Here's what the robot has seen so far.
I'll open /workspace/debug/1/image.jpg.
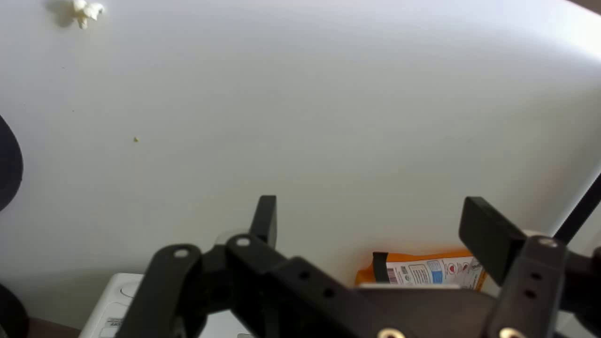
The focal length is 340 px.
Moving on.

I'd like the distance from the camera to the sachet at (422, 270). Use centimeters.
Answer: Maybe 44.0 centimeters.
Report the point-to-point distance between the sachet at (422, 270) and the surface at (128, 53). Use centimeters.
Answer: They're about 41.2 centimeters apart.
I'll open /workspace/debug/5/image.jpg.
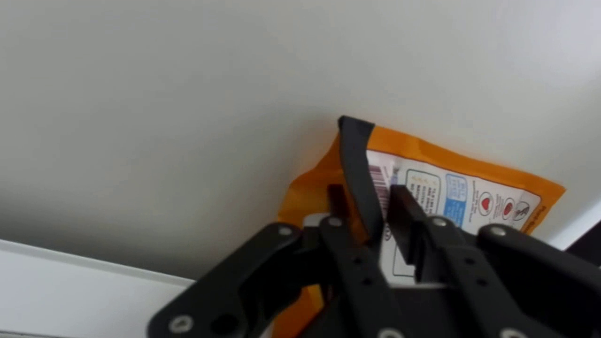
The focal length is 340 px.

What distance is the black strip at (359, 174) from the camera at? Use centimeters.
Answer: That's 15.7 centimeters.
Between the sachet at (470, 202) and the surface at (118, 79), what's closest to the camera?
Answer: The surface at (118, 79) is nearer the lens.
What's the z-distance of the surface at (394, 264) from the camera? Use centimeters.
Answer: 17.2 centimeters or so.
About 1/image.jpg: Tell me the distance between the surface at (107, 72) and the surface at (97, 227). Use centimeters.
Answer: Best guess: 16.9 centimeters.
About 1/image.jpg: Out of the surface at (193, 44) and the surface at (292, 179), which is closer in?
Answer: The surface at (193, 44) is closer to the camera.
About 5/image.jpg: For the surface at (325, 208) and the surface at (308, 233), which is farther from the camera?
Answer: That's the surface at (325, 208).
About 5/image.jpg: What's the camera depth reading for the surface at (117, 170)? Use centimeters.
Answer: It's about 16.1 centimeters away.
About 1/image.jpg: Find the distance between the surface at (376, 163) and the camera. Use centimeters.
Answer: I'd estimate 40.2 centimeters.
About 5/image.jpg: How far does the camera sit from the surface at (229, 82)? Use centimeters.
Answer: It's roughly 15.2 centimeters from the lens.
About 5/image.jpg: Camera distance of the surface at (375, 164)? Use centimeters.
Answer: Roughly 17.1 centimeters.
